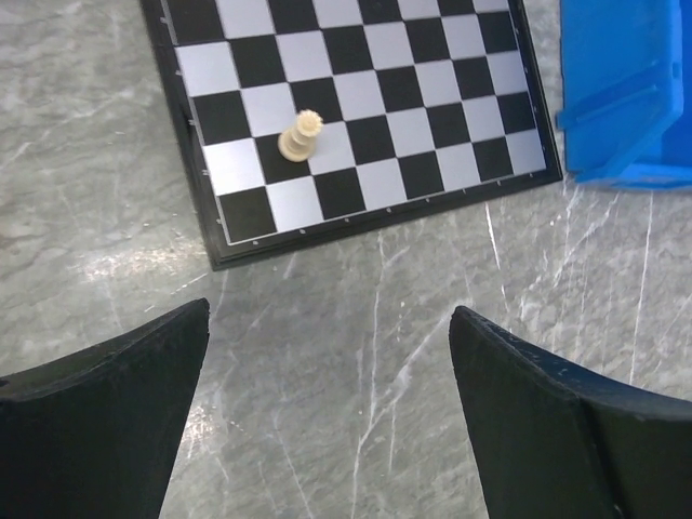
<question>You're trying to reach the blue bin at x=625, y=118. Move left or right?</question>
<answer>Right</answer>
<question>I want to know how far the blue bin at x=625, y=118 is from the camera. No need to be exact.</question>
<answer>336 millimetres</answer>
